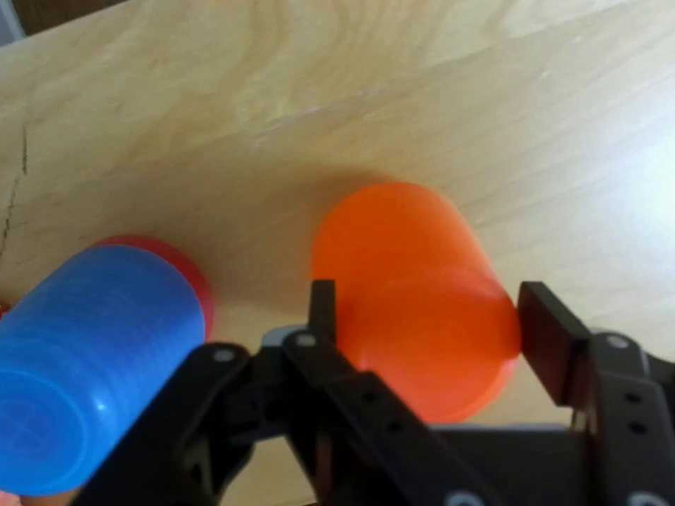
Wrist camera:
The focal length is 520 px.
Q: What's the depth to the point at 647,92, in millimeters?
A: Estimated at 232 mm.
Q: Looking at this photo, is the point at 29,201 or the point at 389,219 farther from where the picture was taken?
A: That's the point at 29,201.
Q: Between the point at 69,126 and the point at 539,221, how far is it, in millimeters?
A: Roughly 225 mm in a straight line.
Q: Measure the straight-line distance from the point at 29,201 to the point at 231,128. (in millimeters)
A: approx 104 mm
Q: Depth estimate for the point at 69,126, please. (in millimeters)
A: Approximately 236 mm.
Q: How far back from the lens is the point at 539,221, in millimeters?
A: It's 249 mm away.
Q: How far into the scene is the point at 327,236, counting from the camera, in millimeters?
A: 223 mm from the camera.
